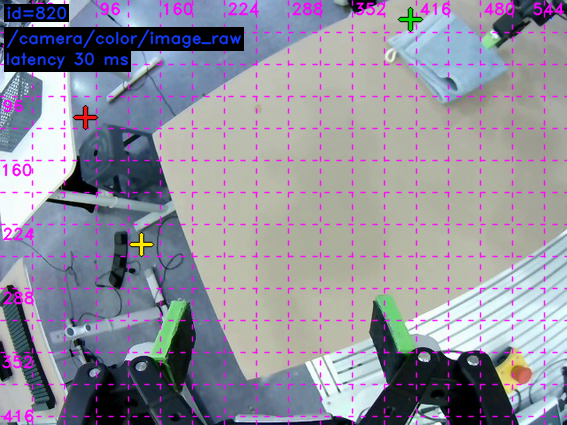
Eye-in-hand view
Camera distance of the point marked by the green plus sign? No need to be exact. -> Maybe 553 mm.
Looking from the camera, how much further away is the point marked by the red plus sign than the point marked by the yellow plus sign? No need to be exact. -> Estimated 288 mm.
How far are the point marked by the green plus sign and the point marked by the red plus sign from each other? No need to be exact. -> Close to 2378 mm.
